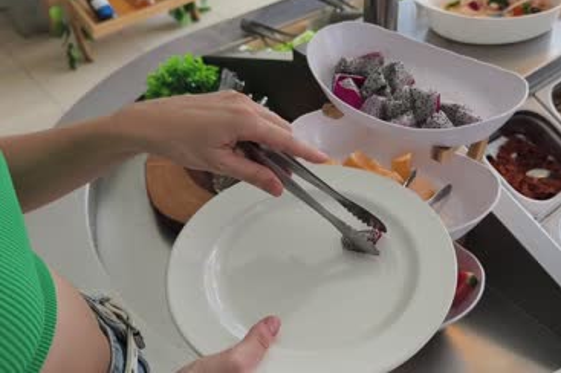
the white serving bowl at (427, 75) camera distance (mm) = 1021
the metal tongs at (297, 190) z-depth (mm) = 820
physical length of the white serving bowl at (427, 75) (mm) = 249
